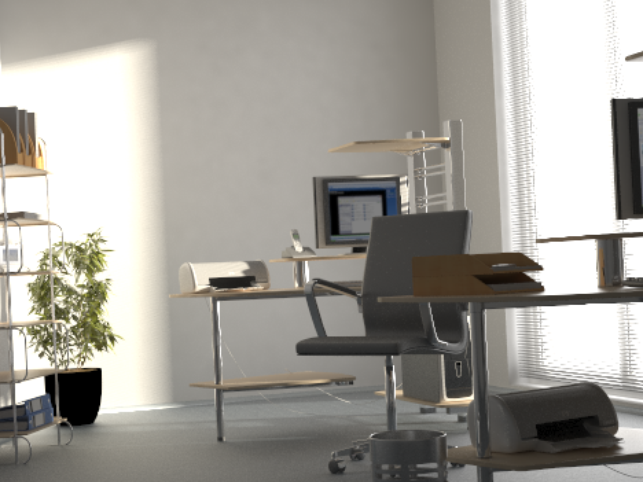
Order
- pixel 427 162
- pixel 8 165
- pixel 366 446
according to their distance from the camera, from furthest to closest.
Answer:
pixel 427 162
pixel 8 165
pixel 366 446

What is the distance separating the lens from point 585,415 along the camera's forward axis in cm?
356

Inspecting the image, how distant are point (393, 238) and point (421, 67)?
129 inches

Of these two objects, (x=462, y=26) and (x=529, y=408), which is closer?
(x=529, y=408)

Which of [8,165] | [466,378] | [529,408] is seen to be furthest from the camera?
[466,378]

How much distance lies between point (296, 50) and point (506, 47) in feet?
4.55

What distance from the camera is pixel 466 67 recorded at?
7.97m

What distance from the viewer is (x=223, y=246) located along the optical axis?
781 centimetres

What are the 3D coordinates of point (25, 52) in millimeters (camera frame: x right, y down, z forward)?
(-1809, -1149, 7431)

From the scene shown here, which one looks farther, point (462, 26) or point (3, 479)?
point (462, 26)

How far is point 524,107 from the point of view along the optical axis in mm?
7415

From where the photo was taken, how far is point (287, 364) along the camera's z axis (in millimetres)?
7933

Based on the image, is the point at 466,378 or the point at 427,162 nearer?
the point at 466,378

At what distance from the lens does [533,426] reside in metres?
3.43

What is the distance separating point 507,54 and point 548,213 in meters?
1.04

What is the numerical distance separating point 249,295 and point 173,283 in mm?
1794

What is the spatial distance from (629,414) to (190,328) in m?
2.82

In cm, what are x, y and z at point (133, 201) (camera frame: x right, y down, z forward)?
(-118, -25, 763)

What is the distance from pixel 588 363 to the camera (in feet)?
22.5

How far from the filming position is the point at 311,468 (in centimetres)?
503

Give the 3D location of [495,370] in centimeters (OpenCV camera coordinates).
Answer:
(110, 82, 775)

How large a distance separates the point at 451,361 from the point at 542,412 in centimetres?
253

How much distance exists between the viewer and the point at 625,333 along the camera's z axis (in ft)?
21.4
